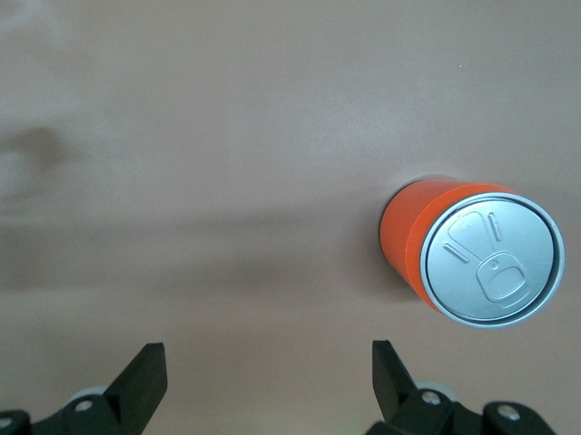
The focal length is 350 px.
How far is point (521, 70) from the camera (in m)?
0.567
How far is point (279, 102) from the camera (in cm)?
59.6
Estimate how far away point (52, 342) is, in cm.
68.7
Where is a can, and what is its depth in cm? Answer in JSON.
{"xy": [478, 249], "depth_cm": 41.6}
